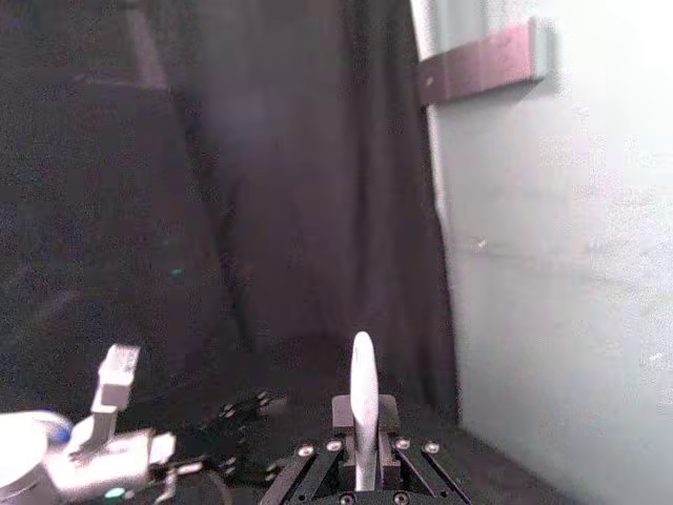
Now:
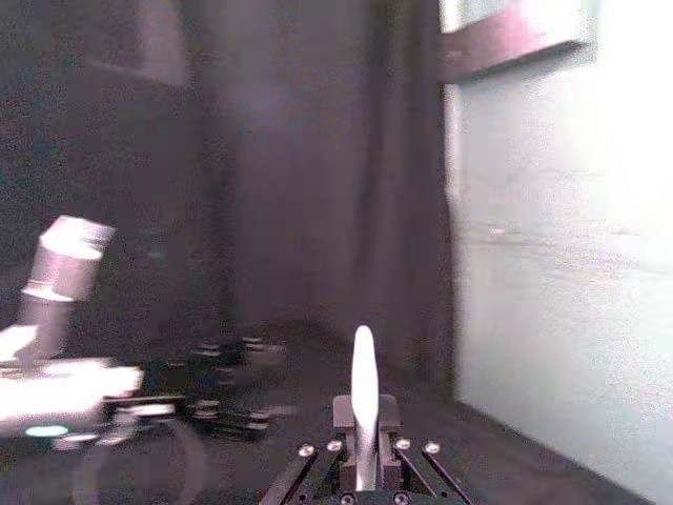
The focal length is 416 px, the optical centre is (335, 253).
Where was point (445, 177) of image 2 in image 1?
[432, 191]
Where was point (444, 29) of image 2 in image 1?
[421, 57]
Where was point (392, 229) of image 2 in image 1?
[386, 247]
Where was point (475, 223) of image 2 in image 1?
[462, 235]
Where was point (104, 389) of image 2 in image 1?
[150, 458]
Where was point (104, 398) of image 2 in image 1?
[150, 465]
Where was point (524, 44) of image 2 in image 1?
[491, 76]
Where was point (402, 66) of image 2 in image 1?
[381, 96]
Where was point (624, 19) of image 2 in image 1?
[577, 55]
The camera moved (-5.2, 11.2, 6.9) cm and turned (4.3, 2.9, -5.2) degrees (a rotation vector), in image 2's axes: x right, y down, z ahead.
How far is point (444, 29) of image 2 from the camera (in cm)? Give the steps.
Match in image 1: (421, 57)
Lens distortion: small
With the camera's turn undone = (421, 57) rotated by (-4.3, -2.9, 5.2) degrees = (412, 103)
Parallax in y = 103 - 29 = 74 px
Pixels from centre = 103 - 253 = -150 px
Depth = (focal length * move down - pixels from centre * move ahead) / parallax = (416 * 11.2 - (-150) * 6.9) / 74 = (4659.2 - (-1035)) / 74 = 5694.2 / 74 = 76.9 cm
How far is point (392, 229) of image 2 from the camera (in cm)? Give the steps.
Match in image 1: (386, 247)
Lens distortion: small
With the camera's turn undone = (386, 247) rotated by (-4.3, -2.9, 5.2) degrees = (364, 282)
Parallax in y = 282 - 229 = 53 px
Pixels from centre = 282 - 253 = 29 px
Depth = (focal length * move down - pixels from centre * move ahead) / parallax = (416 * 11.2 - 29 * 6.9) / 53 = (4659.2 - 200.1) / 53 = 4459.1 / 53 = 84.1 cm
